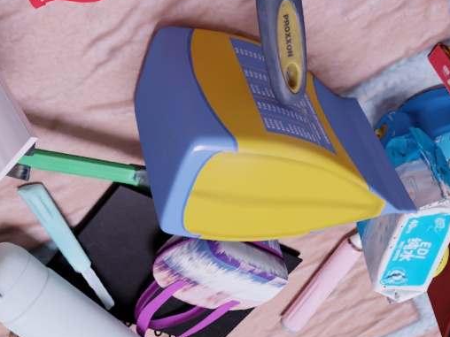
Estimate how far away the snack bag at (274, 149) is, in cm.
65.9
